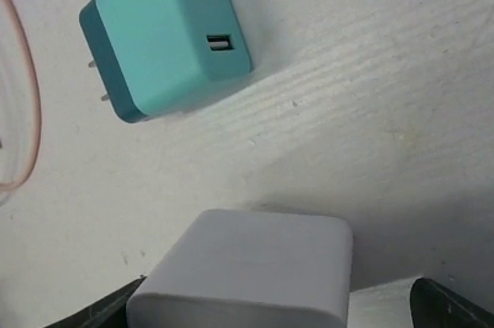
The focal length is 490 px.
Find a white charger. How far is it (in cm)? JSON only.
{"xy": [237, 317], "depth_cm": 11.0}
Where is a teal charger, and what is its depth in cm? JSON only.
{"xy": [161, 30], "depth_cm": 14.1}
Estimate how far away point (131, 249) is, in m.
0.23
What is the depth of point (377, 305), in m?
0.17
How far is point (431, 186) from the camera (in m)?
0.14
